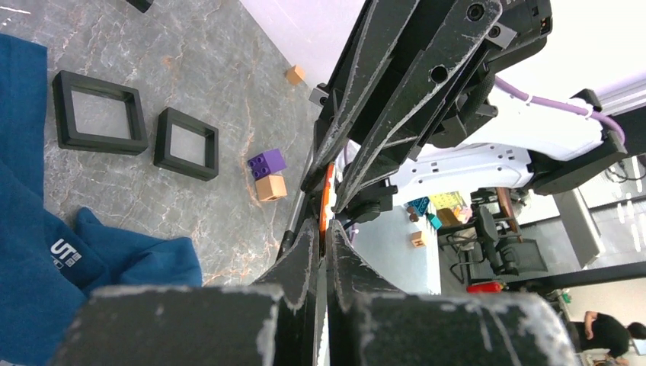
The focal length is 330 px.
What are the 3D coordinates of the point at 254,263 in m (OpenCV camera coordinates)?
(-0.096, 0.103, 0.427)

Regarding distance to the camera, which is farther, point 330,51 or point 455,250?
point 455,250

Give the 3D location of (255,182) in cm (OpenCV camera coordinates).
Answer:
(-10.5, -0.2, 47.6)

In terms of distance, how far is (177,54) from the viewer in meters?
0.437

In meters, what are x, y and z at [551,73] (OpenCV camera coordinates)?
(0.453, -0.224, 0.660)

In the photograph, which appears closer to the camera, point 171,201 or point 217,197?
point 171,201

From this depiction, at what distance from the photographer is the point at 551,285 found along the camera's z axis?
393.7cm

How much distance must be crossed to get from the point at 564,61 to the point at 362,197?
51.3cm

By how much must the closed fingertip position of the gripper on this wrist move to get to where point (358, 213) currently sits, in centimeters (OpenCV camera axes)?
(4.7, 2.6, 34.3)

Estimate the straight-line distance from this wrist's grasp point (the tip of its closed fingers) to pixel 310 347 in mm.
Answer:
93

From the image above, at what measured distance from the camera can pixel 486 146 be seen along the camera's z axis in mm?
468

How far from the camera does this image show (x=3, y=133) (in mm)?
258

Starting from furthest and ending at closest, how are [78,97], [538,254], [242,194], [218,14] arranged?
[538,254], [218,14], [242,194], [78,97]

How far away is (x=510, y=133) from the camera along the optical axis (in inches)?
14.23

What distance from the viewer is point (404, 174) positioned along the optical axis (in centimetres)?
47.7

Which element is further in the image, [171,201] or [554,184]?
[554,184]

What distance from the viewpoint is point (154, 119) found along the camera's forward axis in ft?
1.235

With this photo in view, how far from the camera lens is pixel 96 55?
34.5 centimetres

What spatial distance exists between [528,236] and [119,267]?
15.913 feet

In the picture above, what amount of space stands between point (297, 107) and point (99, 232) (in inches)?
16.98

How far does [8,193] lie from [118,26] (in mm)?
245

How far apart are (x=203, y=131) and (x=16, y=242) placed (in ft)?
0.768

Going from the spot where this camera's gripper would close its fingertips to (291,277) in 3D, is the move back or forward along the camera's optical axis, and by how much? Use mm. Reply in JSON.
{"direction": "back", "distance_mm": 68}

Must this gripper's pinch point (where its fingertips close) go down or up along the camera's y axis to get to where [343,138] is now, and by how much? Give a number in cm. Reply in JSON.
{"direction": "up", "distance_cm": 3.9}

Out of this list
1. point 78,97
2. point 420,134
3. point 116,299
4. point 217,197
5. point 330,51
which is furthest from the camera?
point 330,51

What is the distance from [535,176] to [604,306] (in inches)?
183.31

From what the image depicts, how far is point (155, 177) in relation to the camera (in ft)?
1.165
